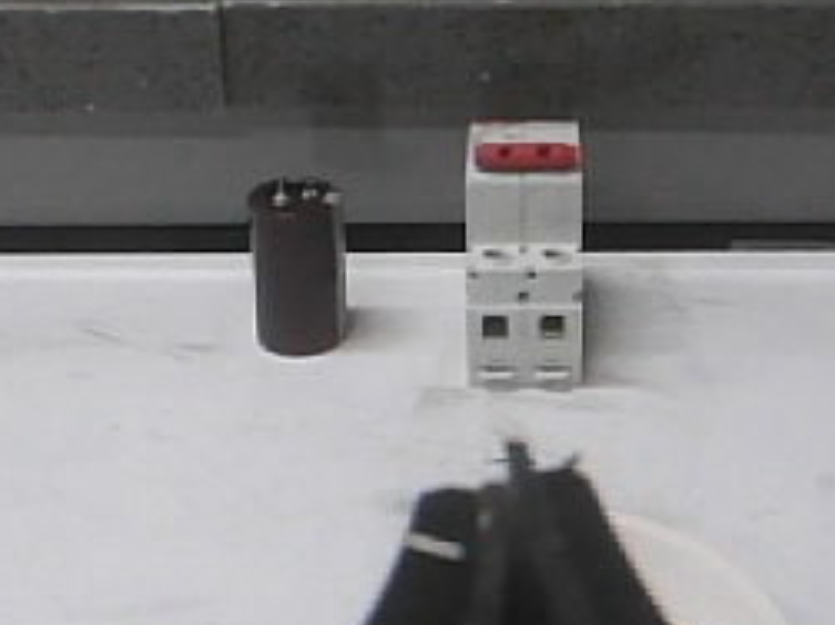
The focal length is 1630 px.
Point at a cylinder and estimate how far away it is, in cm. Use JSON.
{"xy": [297, 264], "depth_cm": 51.7}
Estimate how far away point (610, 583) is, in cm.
9.6
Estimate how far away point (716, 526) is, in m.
0.442
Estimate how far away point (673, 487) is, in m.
0.461
